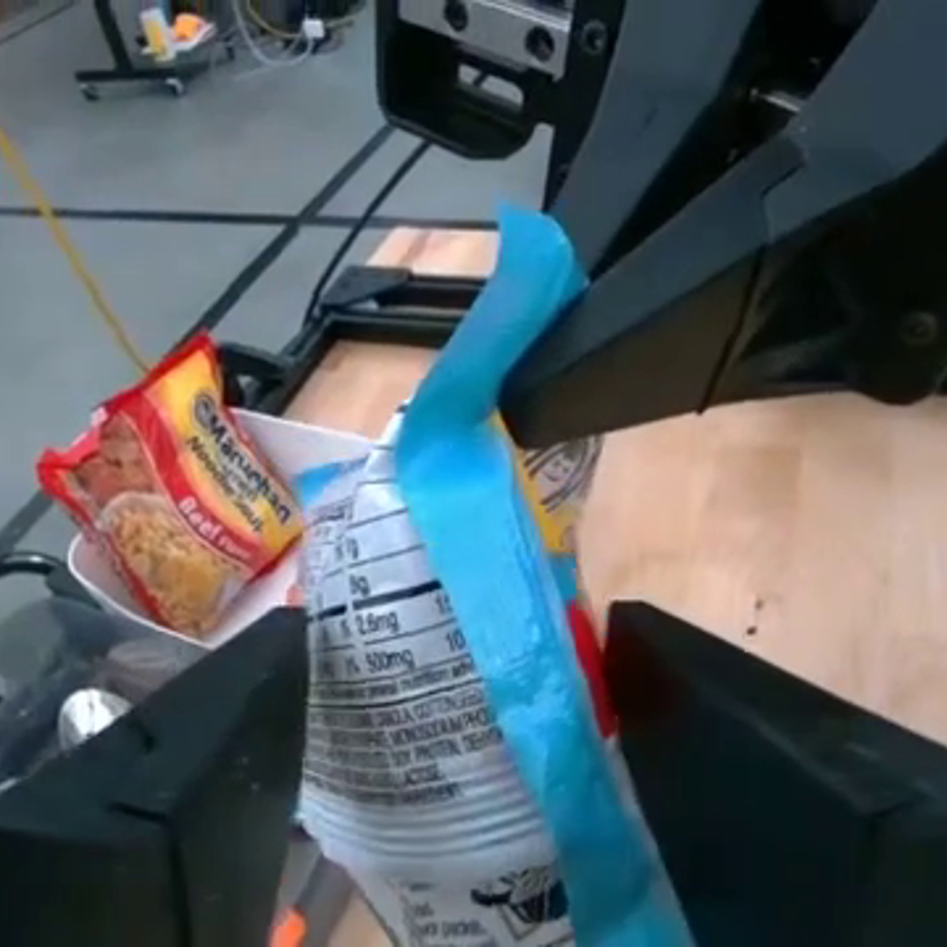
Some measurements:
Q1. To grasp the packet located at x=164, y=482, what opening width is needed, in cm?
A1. Best guess: 10.1 cm.

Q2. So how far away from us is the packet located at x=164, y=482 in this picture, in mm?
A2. About 444 mm.

